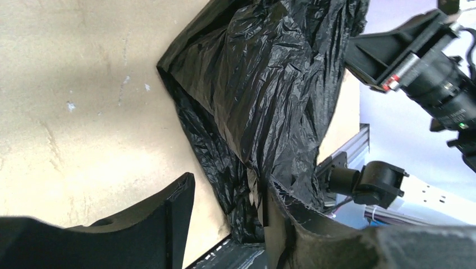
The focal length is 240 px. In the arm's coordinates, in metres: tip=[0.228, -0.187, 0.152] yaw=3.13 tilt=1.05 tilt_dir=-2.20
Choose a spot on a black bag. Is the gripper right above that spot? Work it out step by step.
Black bag: at (250, 66)
Going straight down, the gripper lands at: (135, 155)
Offset right in the image ≈ 0.029 m
Offset up in the image ≈ 0.073 m
Image right, in the arm's axes = (cos(yaw), sin(yaw)) = (cos(3.13), sin(3.13)) = (-1.000, 0.012)
Image up, in the arm's axes = (-sin(yaw), cos(yaw)) = (-0.012, -1.000)
Move = offset right × image right + offset up × image up = 0.029 × (-1.000, 0.012) + 0.073 × (-0.012, -1.000) = (-0.030, -0.073) m
Target = tip + move = (0.228, -0.187) + (-0.030, -0.073) = (0.198, -0.260) m
Length of the move = √((-0.030)² + (-0.073)²) = 0.079 m
Lined up (within 0.02 m)? 0.079 ≥ 0.02, so no
